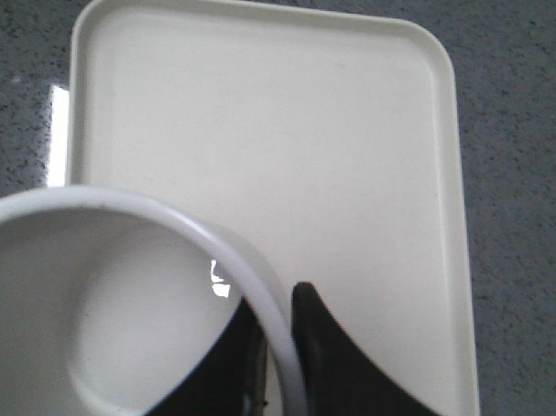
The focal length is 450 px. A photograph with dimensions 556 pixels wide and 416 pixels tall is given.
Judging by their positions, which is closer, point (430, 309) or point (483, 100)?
point (430, 309)

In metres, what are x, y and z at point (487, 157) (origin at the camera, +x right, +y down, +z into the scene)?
(0.136, -0.033, 0.295)

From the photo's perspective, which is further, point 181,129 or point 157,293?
point 181,129

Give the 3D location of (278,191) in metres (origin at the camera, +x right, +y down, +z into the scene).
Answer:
(0.001, -0.010, 0.260)

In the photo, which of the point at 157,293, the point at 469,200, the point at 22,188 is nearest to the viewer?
the point at 157,293

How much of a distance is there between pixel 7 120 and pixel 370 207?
20.4 cm

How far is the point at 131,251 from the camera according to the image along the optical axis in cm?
16.5

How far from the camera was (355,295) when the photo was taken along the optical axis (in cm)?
26.2

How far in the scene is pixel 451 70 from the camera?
0.923 feet

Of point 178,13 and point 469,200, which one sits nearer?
point 178,13

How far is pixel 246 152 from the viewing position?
0.849 feet

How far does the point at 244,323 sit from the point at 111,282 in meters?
0.088

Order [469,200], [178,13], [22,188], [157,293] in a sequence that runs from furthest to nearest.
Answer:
[469,200] → [178,13] → [22,188] → [157,293]

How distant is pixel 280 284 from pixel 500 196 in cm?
15.6

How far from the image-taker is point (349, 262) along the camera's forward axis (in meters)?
0.263

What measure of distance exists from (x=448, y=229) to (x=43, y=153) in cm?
23.3

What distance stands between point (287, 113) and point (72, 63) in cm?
11.8

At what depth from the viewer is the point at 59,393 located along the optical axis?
5.79 inches

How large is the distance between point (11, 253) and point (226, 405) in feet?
0.266

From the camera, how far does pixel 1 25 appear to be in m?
0.240

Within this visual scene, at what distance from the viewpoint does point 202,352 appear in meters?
0.168

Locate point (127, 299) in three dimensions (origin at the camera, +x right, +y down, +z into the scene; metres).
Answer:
(-0.055, 0.033, 0.166)

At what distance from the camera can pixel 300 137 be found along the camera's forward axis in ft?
0.876
